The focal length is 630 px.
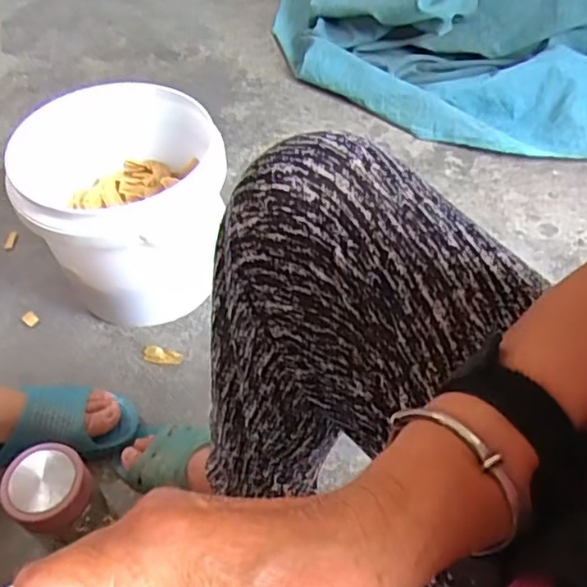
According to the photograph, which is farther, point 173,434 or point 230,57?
point 230,57

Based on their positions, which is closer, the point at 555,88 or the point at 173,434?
the point at 173,434

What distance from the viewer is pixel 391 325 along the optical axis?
34.9 centimetres

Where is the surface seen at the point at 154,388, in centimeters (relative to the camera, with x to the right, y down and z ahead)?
(-17.4, 11.8, 78.5)

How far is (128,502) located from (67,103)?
1.695 ft

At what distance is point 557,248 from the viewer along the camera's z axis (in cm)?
93.9

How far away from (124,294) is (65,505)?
1.030ft

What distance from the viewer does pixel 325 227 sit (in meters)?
0.35

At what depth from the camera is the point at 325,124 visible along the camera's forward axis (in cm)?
113.5

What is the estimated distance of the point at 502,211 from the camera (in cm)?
98.6

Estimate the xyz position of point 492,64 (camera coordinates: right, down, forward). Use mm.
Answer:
(365, -421, 1156)

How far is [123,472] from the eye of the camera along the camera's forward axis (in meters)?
0.71

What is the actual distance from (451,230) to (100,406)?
19.81 inches

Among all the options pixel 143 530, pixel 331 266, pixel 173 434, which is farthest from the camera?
pixel 173 434

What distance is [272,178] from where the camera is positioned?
14.20 inches

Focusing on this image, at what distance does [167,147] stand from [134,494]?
0.45m

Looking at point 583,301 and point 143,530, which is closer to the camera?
point 143,530

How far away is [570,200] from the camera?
100.5cm

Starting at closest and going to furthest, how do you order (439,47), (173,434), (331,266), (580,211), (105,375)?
(331,266)
(173,434)
(105,375)
(580,211)
(439,47)

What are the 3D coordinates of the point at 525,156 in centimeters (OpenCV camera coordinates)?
(38.8, -22.8, 105.2)

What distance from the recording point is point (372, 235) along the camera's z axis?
349mm

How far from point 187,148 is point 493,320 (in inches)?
23.40

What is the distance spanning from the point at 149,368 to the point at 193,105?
33.8 cm
